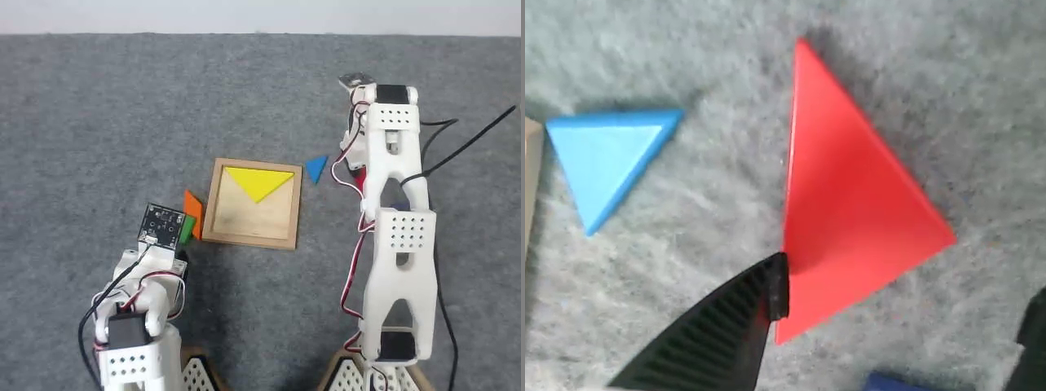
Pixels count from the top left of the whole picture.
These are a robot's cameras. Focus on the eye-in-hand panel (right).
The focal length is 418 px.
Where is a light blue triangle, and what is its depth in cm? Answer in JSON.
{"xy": [606, 154], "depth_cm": 10.8}
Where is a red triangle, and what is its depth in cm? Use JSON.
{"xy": [852, 195], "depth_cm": 11.5}
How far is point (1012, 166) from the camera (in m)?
0.117
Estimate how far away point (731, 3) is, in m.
0.100
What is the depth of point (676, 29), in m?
0.103
